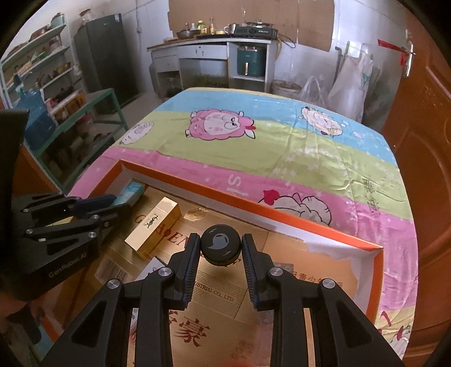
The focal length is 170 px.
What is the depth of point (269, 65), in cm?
108.3
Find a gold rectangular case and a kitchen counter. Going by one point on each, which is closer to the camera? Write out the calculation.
Gold rectangular case: pixel (154, 227), depth ~ 14.2 cm
Kitchen counter: pixel (211, 45), depth ~ 103.2 cm
Depths: 14.2 < 103.2
Closer to the camera: gold rectangular case
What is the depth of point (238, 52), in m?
1.117
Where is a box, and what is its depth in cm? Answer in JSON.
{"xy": [253, 209], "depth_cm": 14.4}
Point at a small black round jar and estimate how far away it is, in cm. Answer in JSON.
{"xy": [221, 245], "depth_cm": 11.7}
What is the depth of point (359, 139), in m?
0.252
